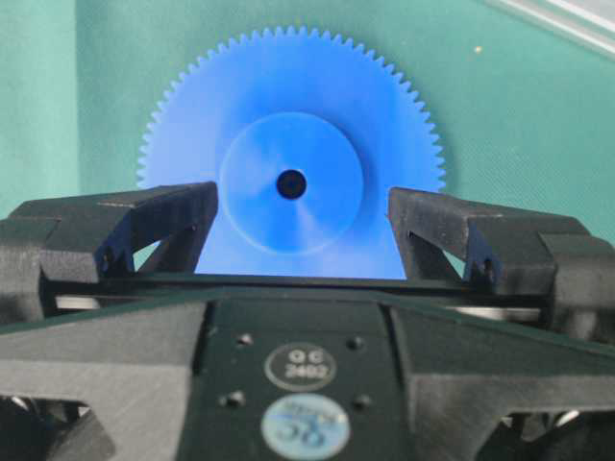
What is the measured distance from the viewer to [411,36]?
0.816 ft

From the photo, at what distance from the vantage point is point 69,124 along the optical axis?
257mm

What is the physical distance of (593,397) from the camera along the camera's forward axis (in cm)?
8.8

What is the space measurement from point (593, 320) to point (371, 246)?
0.142 meters

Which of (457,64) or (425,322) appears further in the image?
(457,64)

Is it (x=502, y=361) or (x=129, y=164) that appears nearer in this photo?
(x=502, y=361)

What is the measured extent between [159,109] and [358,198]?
0.089 meters

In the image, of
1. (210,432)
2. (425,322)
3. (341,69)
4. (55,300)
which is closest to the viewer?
(210,432)

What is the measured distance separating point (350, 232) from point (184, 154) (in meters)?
0.074

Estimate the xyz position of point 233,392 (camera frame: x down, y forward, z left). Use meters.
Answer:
(0.020, 0.081, 0.009)

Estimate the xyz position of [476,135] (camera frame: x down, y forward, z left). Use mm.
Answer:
(-42, 255, -70)

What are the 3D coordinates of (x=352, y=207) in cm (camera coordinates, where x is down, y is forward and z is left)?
(-1.2, 24.7, -1.9)

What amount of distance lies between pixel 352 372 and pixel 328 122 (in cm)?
17.7

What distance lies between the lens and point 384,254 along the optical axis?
0.257 meters

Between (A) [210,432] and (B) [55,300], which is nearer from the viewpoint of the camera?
(A) [210,432]

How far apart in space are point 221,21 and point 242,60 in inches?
0.73

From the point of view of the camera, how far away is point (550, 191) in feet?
0.845

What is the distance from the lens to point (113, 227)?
12.3 centimetres

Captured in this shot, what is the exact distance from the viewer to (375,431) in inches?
2.94

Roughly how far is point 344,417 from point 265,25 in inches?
8.02

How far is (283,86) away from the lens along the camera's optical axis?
0.812 ft

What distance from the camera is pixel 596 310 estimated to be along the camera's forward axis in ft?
0.383

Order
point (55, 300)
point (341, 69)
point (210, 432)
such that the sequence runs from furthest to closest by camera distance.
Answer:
point (341, 69) → point (55, 300) → point (210, 432)
